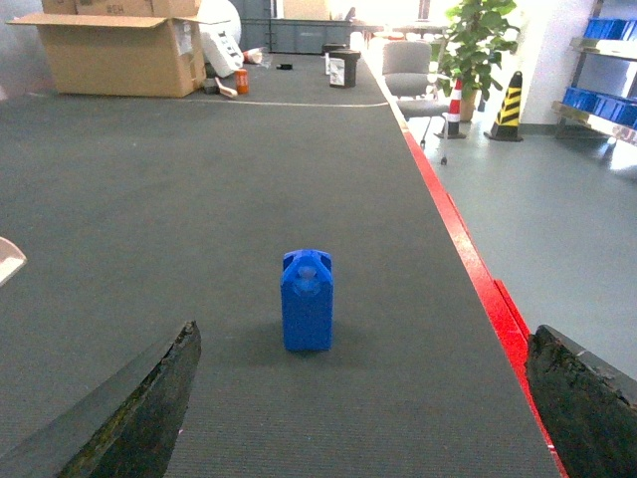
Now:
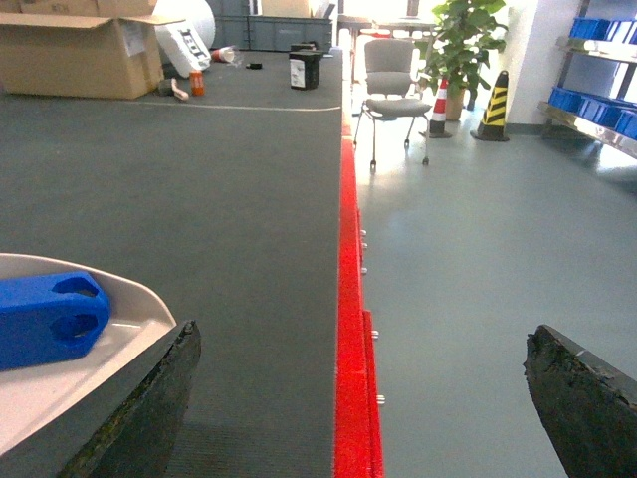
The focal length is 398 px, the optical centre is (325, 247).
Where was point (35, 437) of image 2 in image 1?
on the gripper
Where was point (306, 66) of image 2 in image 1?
[346, 64]
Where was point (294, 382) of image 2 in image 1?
[454, 337]
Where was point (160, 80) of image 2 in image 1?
[203, 79]
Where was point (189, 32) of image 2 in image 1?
[224, 33]
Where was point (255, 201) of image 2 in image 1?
[342, 187]
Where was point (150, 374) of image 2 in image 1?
on the gripper
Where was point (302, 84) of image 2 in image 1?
[341, 82]
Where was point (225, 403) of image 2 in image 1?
[400, 355]
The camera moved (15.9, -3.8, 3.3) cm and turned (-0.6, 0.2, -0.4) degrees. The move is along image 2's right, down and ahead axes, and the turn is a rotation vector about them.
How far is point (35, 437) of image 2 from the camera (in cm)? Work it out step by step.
In image 1: it moves with the camera, so can't triangulate
Depth ≈ 6.2 cm
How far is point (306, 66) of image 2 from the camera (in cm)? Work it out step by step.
In image 1: (346, 64)
Lens distortion: small
Corrected for the turn = (346, 64) rotated by (0.6, -0.2, 0.4) degrees = (346, 59)
Shift in x = 346 - 306 = 40 px
Pixels from centre = 346 - 325 = 21 px
Depth = (focal length · move right - pixels from centre · move ahead) / shift = (398 · 15.9 - 21 · 3.3) / 40 = (6328.2 - 69.3) / 40 = 6258.9 / 40 = 156.5 cm
